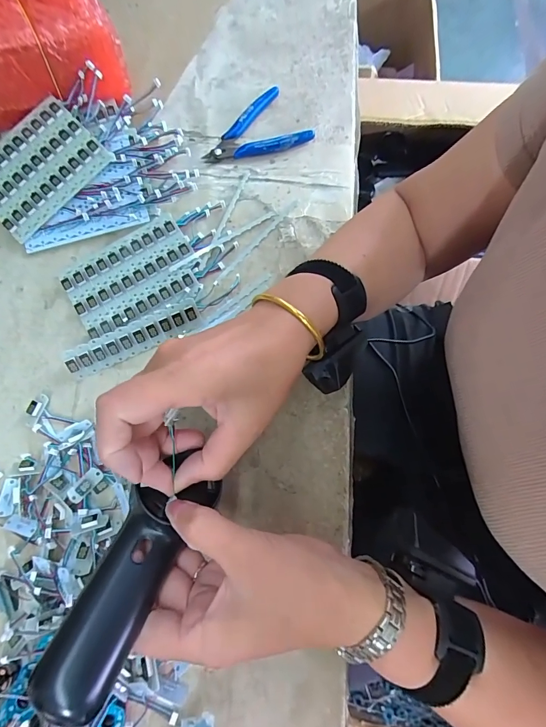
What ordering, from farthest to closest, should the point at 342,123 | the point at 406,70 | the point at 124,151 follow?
the point at 406,70 → the point at 342,123 → the point at 124,151

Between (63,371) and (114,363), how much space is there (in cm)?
4.8

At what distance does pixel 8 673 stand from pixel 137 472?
219 mm

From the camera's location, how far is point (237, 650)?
19.3 cm

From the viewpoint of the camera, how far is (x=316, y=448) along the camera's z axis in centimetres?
32.8

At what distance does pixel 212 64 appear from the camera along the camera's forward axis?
43.4 cm

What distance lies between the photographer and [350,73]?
439 mm

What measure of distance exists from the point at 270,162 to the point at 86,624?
0.43 metres

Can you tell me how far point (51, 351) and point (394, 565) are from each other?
34.0cm

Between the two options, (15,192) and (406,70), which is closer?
(15,192)

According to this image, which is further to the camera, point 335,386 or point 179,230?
point 179,230

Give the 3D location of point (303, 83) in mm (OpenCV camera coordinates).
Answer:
(34, -329, 432)

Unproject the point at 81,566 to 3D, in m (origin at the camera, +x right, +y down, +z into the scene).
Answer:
(-0.151, 0.159, 0.281)

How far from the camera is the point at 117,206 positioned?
36.3cm

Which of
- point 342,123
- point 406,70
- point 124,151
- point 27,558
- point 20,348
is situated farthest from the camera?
point 406,70

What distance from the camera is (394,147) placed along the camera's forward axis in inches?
32.59

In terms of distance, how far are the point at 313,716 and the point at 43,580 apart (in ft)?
0.75

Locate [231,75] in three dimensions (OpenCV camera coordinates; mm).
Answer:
(-51, -345, 433)

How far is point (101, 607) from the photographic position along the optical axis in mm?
199

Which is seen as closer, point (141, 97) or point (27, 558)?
point (27, 558)

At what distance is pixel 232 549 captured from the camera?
7.75 inches

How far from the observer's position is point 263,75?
0.44 meters

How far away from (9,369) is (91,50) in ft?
1.05
